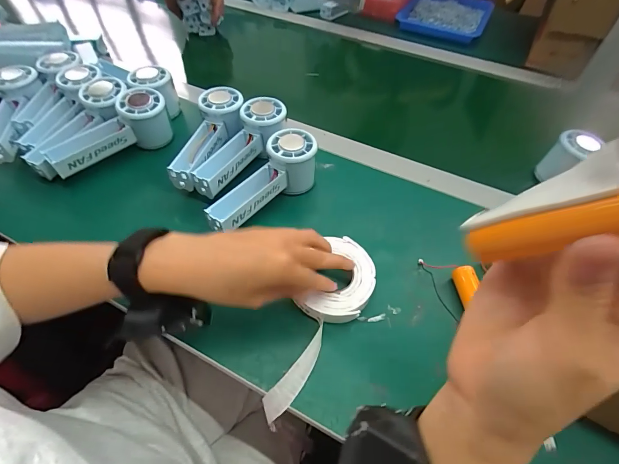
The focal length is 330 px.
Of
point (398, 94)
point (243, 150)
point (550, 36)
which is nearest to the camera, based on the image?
point (243, 150)

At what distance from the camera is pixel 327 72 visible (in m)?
0.83

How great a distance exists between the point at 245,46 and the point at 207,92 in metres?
0.49

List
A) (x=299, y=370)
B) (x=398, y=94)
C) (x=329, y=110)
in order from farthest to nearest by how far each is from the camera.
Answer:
(x=329, y=110) → (x=398, y=94) → (x=299, y=370)

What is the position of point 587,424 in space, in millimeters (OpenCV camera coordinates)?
(219, 152, 258)

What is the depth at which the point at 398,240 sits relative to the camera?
0.38 meters

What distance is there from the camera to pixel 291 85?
0.93m

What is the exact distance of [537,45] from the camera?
1.904 feet

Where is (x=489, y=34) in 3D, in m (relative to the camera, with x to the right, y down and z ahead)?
(0.393, -0.431, 0.721)

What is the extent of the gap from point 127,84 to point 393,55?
52.1cm

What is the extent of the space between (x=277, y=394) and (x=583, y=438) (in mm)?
240

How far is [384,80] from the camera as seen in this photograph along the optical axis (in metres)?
0.80

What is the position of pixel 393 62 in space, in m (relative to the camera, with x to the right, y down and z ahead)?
(0.185, -0.370, 0.727)

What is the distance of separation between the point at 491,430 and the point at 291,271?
15.9 cm

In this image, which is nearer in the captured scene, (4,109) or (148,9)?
(4,109)

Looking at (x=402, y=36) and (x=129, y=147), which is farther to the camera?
(x=402, y=36)

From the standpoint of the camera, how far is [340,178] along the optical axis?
17.12 inches

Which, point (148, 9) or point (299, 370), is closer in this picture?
point (299, 370)

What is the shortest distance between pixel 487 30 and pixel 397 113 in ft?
0.92

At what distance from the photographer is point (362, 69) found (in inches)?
31.17

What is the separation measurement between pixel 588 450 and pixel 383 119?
0.88 metres

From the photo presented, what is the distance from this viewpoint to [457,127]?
93.7 cm

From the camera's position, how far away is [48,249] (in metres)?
0.28
